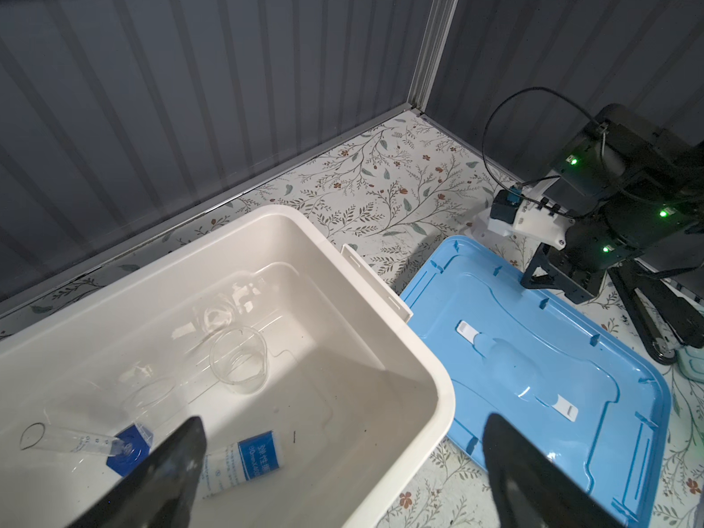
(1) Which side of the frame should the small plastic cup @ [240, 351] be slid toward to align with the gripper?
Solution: Right
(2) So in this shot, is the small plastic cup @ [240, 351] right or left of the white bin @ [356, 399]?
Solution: Left
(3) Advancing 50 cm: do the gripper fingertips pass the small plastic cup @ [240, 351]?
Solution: Yep
